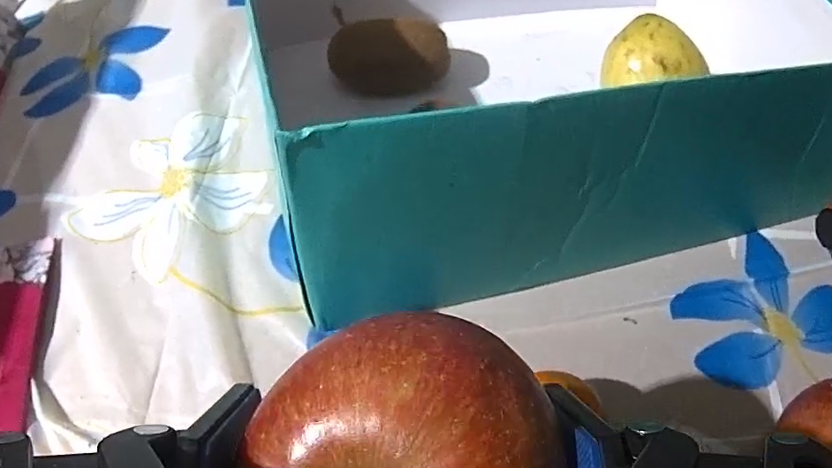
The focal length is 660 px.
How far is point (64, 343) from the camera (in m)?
0.27
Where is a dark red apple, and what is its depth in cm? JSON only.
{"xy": [404, 449], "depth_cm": 9.9}
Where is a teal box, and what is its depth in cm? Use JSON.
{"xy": [548, 177], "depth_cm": 22.5}
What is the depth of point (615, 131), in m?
0.21
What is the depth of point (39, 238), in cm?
30.2
